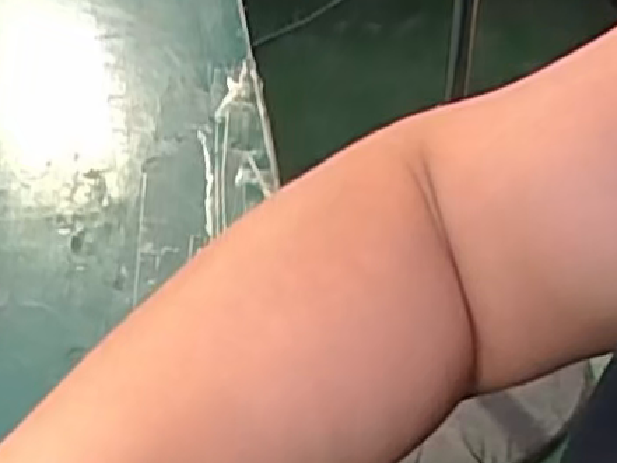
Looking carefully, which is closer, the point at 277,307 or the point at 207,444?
the point at 207,444

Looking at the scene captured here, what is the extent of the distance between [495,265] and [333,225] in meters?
0.051

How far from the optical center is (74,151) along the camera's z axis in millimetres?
440

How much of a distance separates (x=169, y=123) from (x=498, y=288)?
204 millimetres

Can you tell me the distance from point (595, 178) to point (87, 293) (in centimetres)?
20.0

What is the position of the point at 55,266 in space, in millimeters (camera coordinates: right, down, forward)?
(-102, 14, 393)

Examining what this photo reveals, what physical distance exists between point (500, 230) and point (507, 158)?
0.021m

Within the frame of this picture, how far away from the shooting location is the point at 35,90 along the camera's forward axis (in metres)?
0.475

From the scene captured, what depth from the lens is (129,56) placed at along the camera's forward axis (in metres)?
0.498

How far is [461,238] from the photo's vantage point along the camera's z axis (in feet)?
1.013

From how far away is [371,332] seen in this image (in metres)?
0.290

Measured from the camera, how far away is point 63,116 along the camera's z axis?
45.6cm

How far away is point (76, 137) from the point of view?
443 mm

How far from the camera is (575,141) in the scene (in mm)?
278

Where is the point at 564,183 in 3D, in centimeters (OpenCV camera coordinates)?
(7.1, -1.3, 28.0)

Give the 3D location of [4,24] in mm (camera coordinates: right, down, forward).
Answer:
(-160, -109, 512)

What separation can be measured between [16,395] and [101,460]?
11.8 centimetres

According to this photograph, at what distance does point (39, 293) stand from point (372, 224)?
0.489 ft

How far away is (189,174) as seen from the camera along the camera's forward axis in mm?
433
